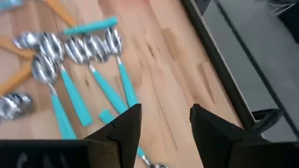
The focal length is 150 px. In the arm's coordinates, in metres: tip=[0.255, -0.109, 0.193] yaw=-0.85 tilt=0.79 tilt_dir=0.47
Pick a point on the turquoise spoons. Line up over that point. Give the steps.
Turquoise spoons: pixel (106, 87)
Going straight down, the gripper lands at: (129, 133)
Offset right in the image ≈ -0.054 m
Offset up in the image ≈ 0.086 m
Image right, in the arm's axes = (cos(yaw), sin(yaw)) = (cos(-0.85), sin(-0.85)) = (0.660, -0.751)
Image up, in the arm's axes = (-sin(yaw), cos(yaw)) = (0.751, 0.660)
Move = offset right × image right + offset up × image up = -0.054 × (0.660, -0.751) + 0.086 × (0.751, 0.660) = (0.029, 0.097) m
Target = tip + move = (0.255, -0.109) + (0.029, 0.097) = (0.284, -0.012) m
Distance to move = √(0.029² + 0.097²) = 0.101 m
Lined up before the move (within 0.02 m)? 0.101 ≥ 0.02, so no
